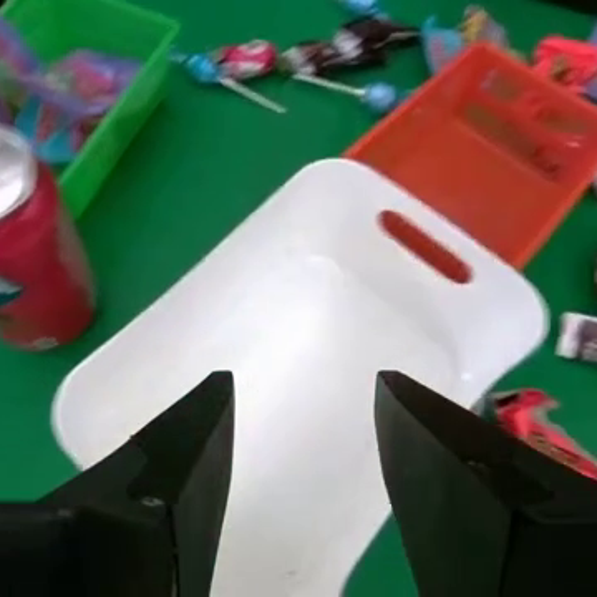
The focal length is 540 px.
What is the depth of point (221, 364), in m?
0.306
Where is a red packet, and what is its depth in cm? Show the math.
Pixel: (569, 58)
Edge pixels: (539, 44), (595, 72)
Size in the image = sqrt((595 - 539)^2 + (72 - 44)^2) = 63 px
Physical size: about 4.8 cm
Distance from the camera = focal length * physical size / size in the image = 540 * 4.8 / 63 = 41.1 cm
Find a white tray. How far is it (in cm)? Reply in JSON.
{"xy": [310, 305], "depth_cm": 32.3}
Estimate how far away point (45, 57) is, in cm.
38.6
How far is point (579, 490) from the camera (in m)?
0.059
